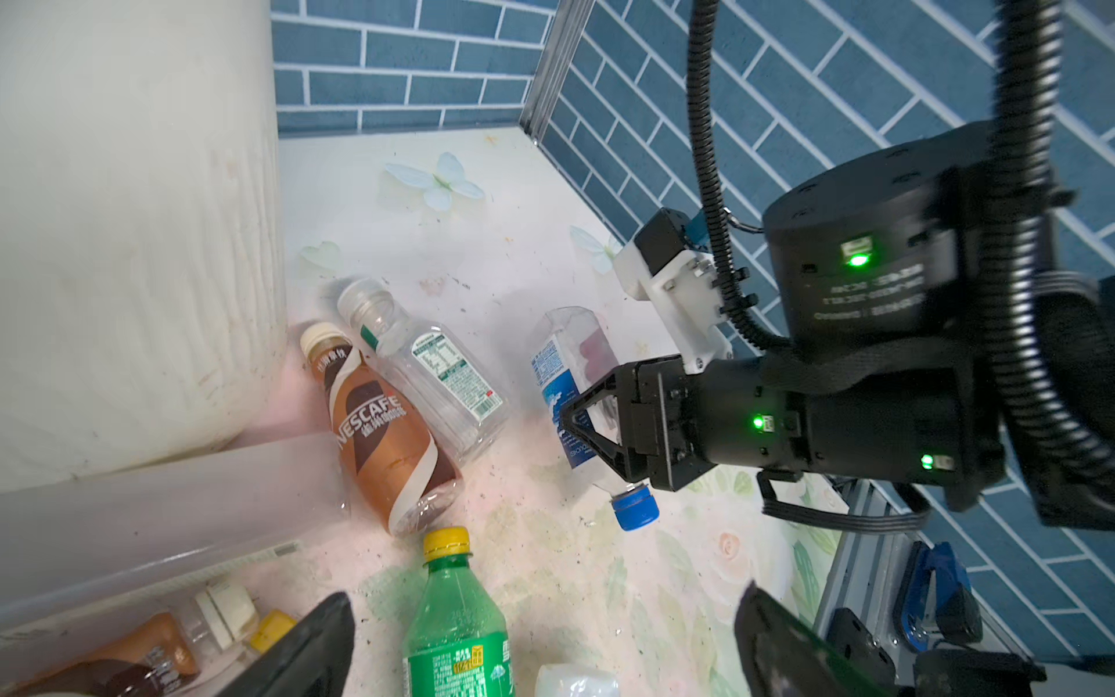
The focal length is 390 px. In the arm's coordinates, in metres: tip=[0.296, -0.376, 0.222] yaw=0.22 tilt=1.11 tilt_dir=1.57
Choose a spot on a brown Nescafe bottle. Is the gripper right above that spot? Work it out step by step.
Brown Nescafe bottle: pixel (387, 434)
Going straight down, the gripper lands at: (417, 644)
Offset right in the picture ≈ -0.041 m
Offset up in the picture ≈ 0.107 m
Picture right, in the arm's axes = (cos(yaw), sin(yaw)) = (cos(0.22), sin(0.22)) = (0.976, 0.218)
Picture up, in the arm's axes = (-sin(yaw), cos(yaw)) = (-0.218, 0.976)
Move = offset right * picture right + offset up * picture up = -0.041 * (0.976, 0.218) + 0.107 * (-0.218, 0.976) = (-0.063, 0.095) m
New position = tip + move = (0.296, -0.376) + (-0.063, 0.095) = (0.233, -0.281) m
Distance to move = sqrt((-0.063)^2 + 0.095^2) = 0.114 m
Lined up (within 0.02 m)? 0.114 >= 0.02, so no
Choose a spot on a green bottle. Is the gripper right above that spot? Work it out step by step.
Green bottle: pixel (455, 622)
Going straight down, the gripper lands at: (417, 644)
Offset right in the picture ≈ 0.017 m
Offset up in the picture ≈ 0.011 m
Picture right, in the arm's axes = (cos(yaw), sin(yaw)) = (cos(0.22), sin(0.22)) = (0.976, 0.218)
Picture up, in the arm's axes = (-sin(yaw), cos(yaw)) = (-0.218, 0.976)
Move = offset right * picture right + offset up * picture up = 0.017 * (0.976, 0.218) + 0.011 * (-0.218, 0.976) = (0.014, 0.014) m
New position = tip + move = (0.296, -0.376) + (0.014, 0.014) = (0.310, -0.362) m
Distance to move = sqrt(0.014^2 + 0.014^2) = 0.01980 m
Lined up (within 0.02 m)? 0.01980 < 0.02, so yes
